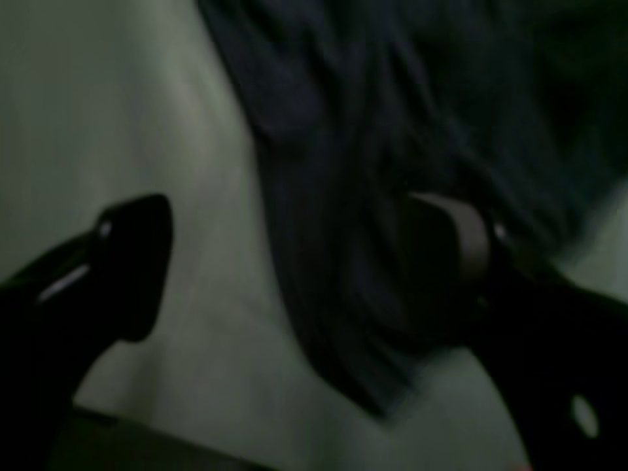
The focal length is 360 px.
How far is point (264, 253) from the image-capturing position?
193mm

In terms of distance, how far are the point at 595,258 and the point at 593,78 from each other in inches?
4.62

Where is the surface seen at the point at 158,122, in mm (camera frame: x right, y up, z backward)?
(-89, 65, -198)

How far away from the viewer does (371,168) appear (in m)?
0.21

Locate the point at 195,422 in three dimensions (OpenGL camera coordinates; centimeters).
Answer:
(-6.0, -9.4, -17.4)

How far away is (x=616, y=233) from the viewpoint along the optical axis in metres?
0.23

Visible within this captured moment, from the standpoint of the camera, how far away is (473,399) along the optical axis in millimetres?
193

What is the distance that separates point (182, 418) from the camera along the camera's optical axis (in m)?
0.17

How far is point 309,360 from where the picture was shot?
186mm

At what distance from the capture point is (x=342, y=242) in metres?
0.20

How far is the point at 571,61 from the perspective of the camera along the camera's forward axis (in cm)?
24.0

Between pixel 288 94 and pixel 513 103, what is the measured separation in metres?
0.14

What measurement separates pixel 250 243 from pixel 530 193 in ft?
0.56

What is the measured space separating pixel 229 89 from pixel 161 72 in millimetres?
42

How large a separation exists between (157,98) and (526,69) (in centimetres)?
23.1

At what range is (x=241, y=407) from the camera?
0.18 meters

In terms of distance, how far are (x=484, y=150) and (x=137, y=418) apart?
24.6 cm

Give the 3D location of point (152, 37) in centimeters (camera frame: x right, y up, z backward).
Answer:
(-9.7, 11.9, -20.7)
